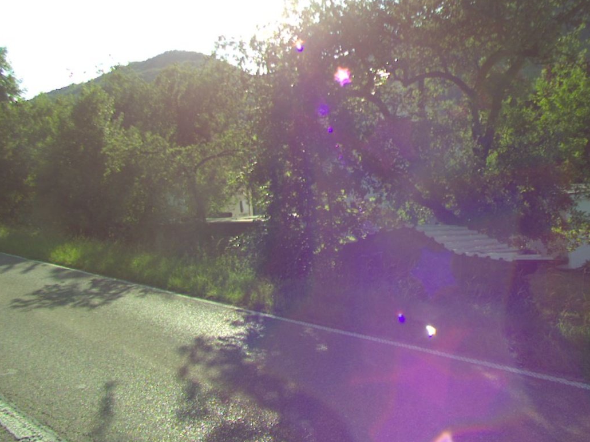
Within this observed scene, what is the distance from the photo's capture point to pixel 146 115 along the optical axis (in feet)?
73.9

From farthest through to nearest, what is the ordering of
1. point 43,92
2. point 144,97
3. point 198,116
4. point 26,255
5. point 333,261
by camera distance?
point 43,92 > point 144,97 > point 198,116 > point 26,255 > point 333,261

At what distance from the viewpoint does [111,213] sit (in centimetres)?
1659

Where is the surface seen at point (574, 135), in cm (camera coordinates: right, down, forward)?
(552, -162, 1070)

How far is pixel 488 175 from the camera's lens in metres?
10.8

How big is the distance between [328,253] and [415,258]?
1486 millimetres

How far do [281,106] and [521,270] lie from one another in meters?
4.37

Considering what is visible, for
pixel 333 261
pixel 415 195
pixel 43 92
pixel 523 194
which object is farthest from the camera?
pixel 43 92

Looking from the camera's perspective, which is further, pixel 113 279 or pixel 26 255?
pixel 26 255

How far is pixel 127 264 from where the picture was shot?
10.6 m

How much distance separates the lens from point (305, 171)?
9284mm

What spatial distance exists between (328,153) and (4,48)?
29.4m

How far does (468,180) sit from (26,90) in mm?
29790

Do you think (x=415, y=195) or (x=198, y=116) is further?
(x=198, y=116)

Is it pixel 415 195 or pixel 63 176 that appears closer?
pixel 415 195

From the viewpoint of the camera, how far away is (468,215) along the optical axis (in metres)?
11.3

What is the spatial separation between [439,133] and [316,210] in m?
2.54

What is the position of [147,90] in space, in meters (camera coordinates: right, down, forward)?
(-6.03, -5.30, 24.01)

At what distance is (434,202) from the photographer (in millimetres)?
11221

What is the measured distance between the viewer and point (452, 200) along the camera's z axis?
11.1 metres

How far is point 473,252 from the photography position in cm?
844

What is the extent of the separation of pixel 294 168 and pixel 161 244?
6.24 meters

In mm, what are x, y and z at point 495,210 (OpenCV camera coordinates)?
(3603, -173, 9928)
